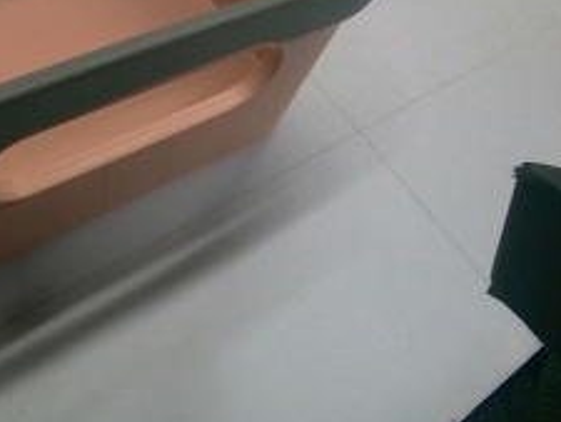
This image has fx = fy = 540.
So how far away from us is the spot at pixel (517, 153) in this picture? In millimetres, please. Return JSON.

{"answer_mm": 250}

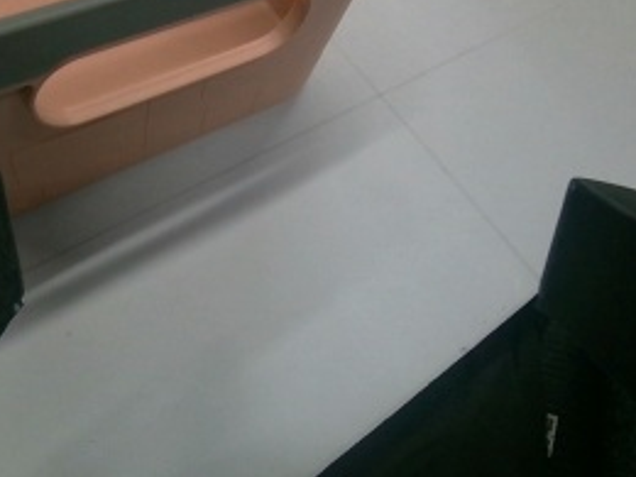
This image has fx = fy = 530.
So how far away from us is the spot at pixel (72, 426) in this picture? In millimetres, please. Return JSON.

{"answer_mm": 145}

